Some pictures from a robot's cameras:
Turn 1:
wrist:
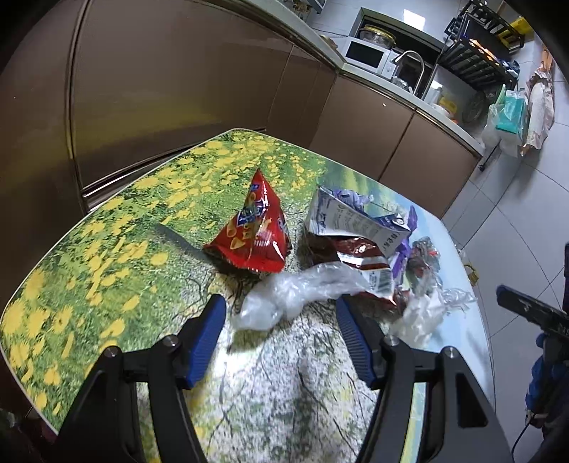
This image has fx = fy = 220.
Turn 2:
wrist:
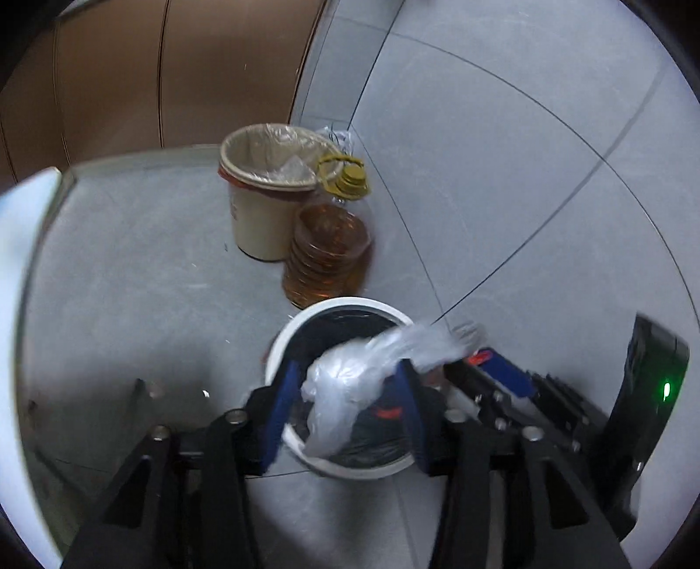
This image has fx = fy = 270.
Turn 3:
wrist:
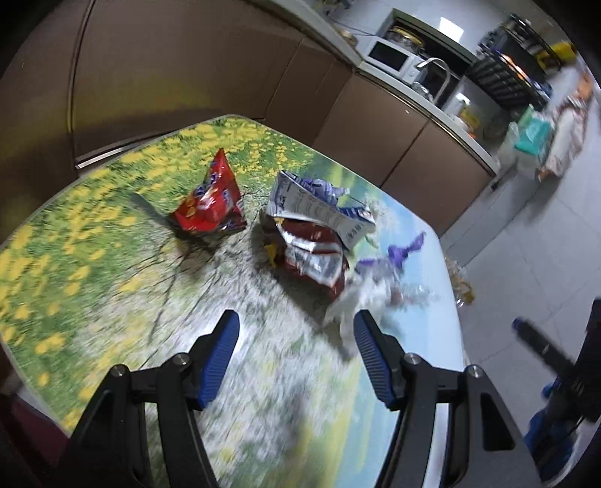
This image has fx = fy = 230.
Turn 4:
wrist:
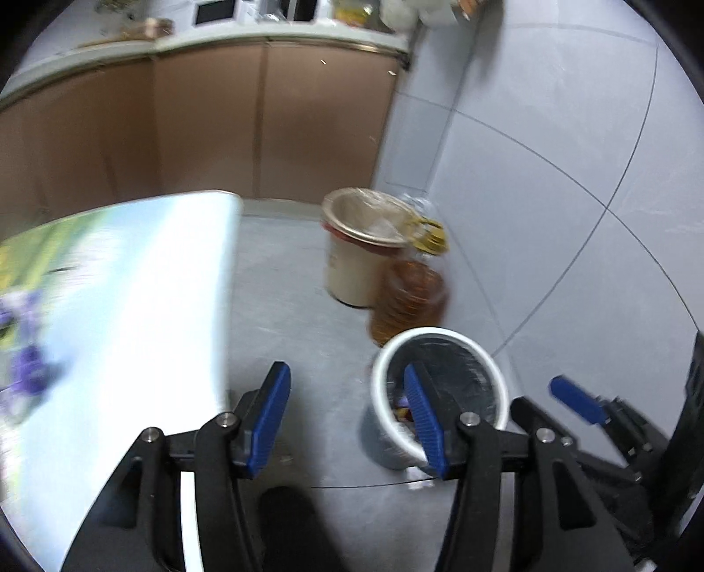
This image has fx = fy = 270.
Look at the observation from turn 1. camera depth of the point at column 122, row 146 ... 251 millimetres
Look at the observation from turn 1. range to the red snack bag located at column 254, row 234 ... 149 millimetres
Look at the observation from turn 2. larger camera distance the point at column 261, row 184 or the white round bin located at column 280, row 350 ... The point at column 261, row 184
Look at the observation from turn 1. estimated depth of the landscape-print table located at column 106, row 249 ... 154 millimetres
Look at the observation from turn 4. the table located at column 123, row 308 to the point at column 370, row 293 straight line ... 646 millimetres
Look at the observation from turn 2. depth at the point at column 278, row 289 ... 654 millimetres
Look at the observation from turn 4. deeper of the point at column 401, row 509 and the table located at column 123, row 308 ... The point at column 401, row 509
